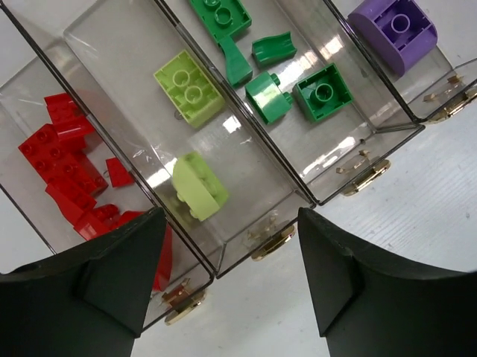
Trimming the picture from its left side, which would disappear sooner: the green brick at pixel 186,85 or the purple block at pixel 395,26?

The green brick.

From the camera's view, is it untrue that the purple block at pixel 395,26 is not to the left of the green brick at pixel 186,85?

No.

